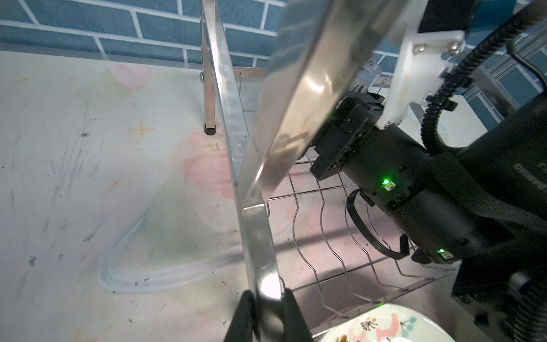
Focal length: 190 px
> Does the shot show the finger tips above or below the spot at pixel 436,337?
In the shot, the finger tips are above the spot at pixel 436,337.
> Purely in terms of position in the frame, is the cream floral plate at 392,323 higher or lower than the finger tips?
The cream floral plate at 392,323 is lower in the frame.
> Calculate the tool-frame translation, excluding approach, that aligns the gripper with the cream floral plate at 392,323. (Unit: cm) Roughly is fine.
Shift 13 cm right and 12 cm down.
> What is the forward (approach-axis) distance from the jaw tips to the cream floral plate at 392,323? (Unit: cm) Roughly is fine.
Around 5 cm to go.
